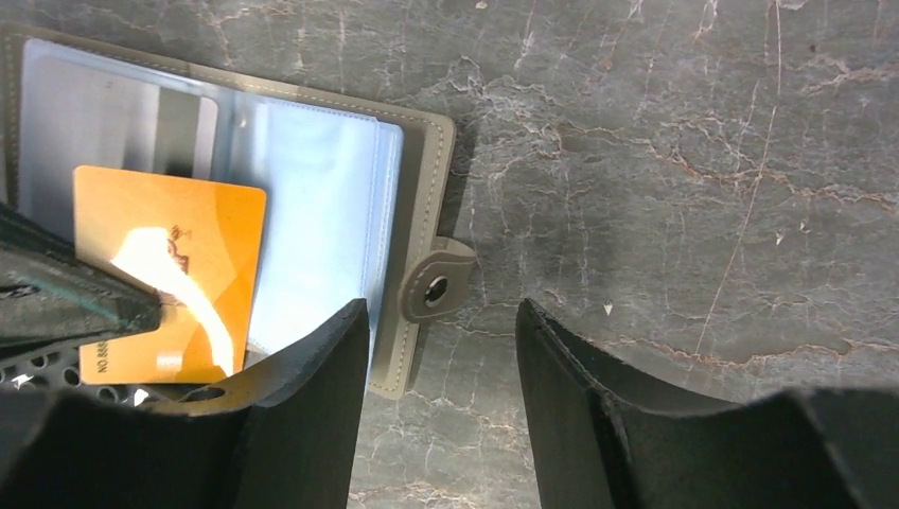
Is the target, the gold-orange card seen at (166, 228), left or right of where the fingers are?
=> left
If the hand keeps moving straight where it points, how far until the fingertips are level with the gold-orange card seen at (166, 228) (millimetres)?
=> 22
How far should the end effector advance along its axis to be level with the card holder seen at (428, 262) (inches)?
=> 0.7
